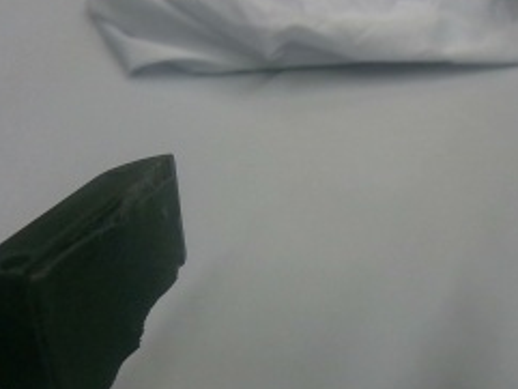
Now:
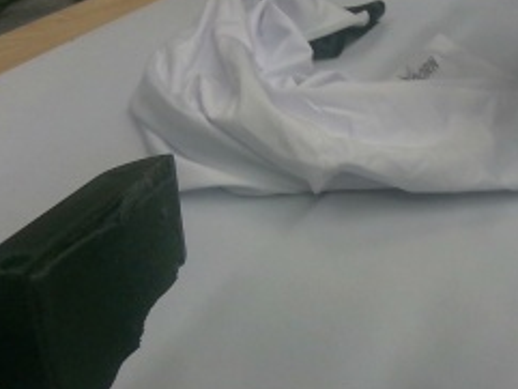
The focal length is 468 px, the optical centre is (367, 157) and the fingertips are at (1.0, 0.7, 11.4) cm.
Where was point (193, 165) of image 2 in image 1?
[146, 44]
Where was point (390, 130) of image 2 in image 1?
[339, 9]
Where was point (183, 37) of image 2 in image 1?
out of view
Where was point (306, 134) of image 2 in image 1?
[257, 2]
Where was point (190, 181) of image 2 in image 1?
[145, 58]
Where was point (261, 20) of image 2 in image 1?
out of view
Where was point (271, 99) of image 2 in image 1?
out of view
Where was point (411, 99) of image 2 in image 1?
out of view
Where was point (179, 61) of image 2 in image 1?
out of view
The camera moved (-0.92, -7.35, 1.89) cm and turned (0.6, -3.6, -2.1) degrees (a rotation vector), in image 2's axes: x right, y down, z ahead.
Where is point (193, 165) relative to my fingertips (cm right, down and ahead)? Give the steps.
Match in image 1: (146, 44)
Lens distortion: small
With the camera's turn undone = (146, 44) rotated by (-0.6, 3.6, 2.1) degrees = (185, 45)
Shift in y = 45 - 165 = -120 px
Pixels from centre = 45 - 157 = -112 px
Depth = (focal length * move down - pixels from centre * move ahead) / shift = (468 * (-7.35) - (-112) * 1.89) / (-120) = (-3439.8 - (-211.68)) / (-120) = -3228.12 / (-120) = 26.9 cm
Right of the camera = (x - centre x) * depth / focal length = (193 - 367) * 26.9 / 468 = -10.0 cm
Down from the camera = (y - centre y) * depth / focal length = (165 - 157) * 26.9 / 468 = 0.5 cm
From the fingertips = (right, down, depth) - fingertips = (-10.0, 0.5, 26.9) - (1.0, 0.7, 11.4) = (-11.0, -0.2, 15.5) cm
Between the fingers? no
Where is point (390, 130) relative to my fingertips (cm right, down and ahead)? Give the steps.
Match in image 1: (339, 9)
Lens distortion: small
With the camera's turn undone = (339, 9) rotated by (-0.6, 3.6, 2.1) degrees = (374, 14)
Shift in y = 14 - 130 = -116 px
Pixels from centre = 14 - 157 = -143 px
Depth = (focal length * move down - pixels from centre * move ahead) / shift = (468 * (-7.35) - (-143) * 1.89) / (-116) = (-3439.8 - (-270.27)) / (-116) = -3169.53 / (-116) = 27.3 cm
Right of the camera = (x - centre x) * depth / focal length = (390 - 367) * 27.3 / 468 = 1.3 cm
Down from the camera = (y - centre y) * depth / focal length = (130 - 157) * 27.3 / 468 = -1.6 cm
From the fingertips = (right, down, depth) - fingertips = (1.3, -1.6, 27.3) - (1.0, 0.7, 11.4) = (0.3, -2.3, 15.9) cm
Between the fingers? no
